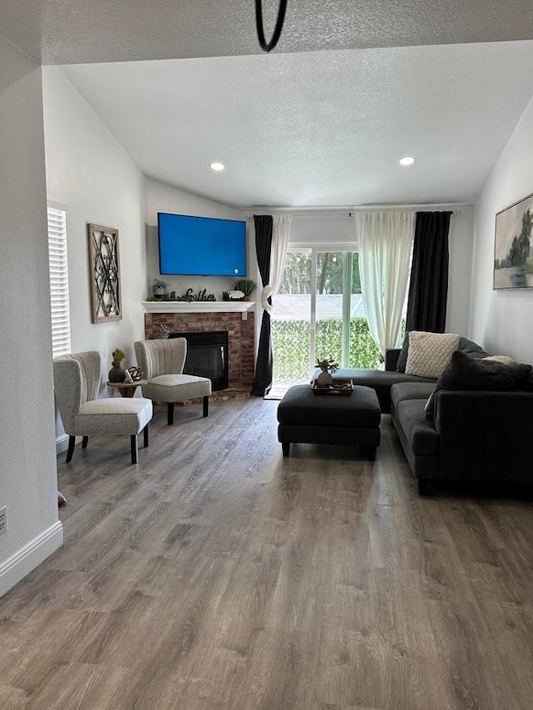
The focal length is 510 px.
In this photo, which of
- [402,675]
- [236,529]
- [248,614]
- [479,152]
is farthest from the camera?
[479,152]

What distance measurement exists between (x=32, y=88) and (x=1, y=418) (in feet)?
5.10

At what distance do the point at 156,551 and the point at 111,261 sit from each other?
3.35 m

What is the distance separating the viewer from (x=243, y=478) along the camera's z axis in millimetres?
3721

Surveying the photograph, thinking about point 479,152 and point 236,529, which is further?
point 479,152

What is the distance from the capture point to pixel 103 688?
1743 mm

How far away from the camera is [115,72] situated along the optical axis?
4.13 m

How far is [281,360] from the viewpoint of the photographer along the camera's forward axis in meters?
7.06

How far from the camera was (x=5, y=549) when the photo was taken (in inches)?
90.7

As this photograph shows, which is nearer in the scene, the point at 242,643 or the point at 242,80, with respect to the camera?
the point at 242,643

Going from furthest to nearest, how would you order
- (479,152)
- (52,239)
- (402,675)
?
(479,152) > (52,239) > (402,675)

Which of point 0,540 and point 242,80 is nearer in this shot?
point 0,540

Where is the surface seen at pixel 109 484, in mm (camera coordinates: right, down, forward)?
(-1113, 919, 3628)

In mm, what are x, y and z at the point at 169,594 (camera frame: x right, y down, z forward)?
(-431, 1069, 2283)

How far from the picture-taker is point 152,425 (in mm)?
5242

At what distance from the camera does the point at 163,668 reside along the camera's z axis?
183 cm

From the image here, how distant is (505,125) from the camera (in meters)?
4.56

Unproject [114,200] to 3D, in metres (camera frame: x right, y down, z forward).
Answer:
(-1.58, -1.60, 5.29)

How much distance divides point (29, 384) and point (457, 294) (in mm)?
5463

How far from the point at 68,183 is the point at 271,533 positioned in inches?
134

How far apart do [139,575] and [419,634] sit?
1.28 meters

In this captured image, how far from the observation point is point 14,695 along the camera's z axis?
5.64ft

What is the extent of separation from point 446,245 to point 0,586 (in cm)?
585
